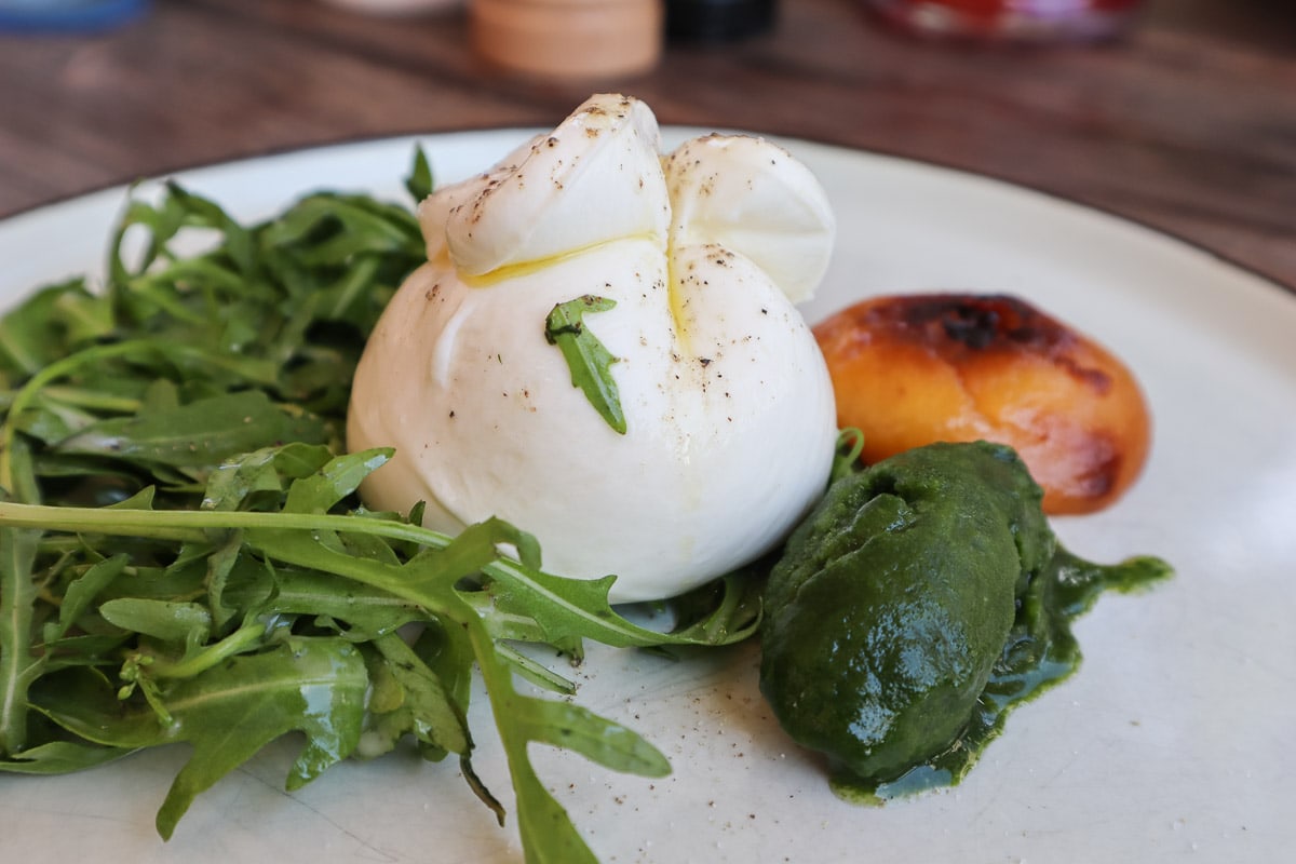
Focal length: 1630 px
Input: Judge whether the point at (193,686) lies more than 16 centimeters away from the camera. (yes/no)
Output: Yes
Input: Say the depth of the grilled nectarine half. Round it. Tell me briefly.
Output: Estimated at 31 centimeters.
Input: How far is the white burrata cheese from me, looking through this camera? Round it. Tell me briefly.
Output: 27 centimeters, roughly.
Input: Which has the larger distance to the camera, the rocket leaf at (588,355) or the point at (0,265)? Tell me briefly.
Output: The point at (0,265).
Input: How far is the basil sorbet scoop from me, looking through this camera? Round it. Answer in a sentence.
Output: The basil sorbet scoop sits about 25 centimeters away.
